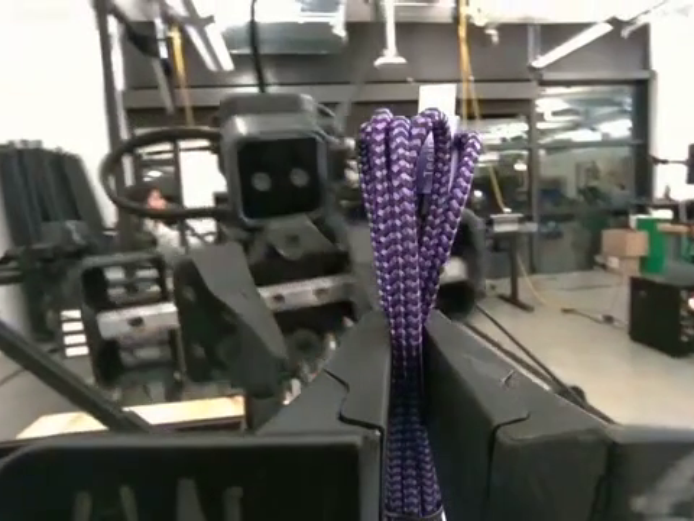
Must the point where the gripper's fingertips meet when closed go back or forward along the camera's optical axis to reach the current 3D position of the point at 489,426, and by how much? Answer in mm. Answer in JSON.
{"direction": "back", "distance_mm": 49}

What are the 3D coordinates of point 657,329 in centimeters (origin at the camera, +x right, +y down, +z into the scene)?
(205.4, 45.5, 300.4)

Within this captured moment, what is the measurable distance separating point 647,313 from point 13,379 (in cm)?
418.8

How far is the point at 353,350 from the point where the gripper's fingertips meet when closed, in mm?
28

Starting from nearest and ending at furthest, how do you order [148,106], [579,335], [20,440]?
[20,440]
[579,335]
[148,106]

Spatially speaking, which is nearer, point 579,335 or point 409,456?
point 409,456

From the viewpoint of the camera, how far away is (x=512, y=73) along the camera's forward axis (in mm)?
4610

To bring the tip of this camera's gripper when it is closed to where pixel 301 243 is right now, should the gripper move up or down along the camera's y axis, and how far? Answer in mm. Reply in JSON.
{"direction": "up", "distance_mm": 25}

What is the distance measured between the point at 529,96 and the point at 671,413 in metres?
3.463

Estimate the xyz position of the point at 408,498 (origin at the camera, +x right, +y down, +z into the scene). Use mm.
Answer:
(13, 50, 99)

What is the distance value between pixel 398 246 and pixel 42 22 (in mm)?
4931

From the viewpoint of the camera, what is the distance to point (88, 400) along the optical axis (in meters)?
0.564

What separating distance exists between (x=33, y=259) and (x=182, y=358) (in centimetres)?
173.7

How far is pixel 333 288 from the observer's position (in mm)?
219

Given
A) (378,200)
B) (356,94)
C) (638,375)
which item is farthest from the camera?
(356,94)

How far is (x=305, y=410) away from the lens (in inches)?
2.51

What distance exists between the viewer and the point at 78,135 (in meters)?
4.121

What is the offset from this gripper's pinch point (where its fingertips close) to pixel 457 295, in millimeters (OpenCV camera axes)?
(43, 1, 135)

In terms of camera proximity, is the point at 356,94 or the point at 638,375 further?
the point at 356,94

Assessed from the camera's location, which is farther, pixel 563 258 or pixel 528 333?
pixel 563 258

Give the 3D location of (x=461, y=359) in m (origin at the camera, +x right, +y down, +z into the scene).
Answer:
(0.020, 0.017, 0.079)

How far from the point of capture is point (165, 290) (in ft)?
0.706

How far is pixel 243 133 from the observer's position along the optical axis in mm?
216

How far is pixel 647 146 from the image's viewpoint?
15.851ft

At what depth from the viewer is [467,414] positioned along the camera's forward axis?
68mm

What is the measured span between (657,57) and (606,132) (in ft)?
2.911

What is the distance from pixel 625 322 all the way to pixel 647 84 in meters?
2.814
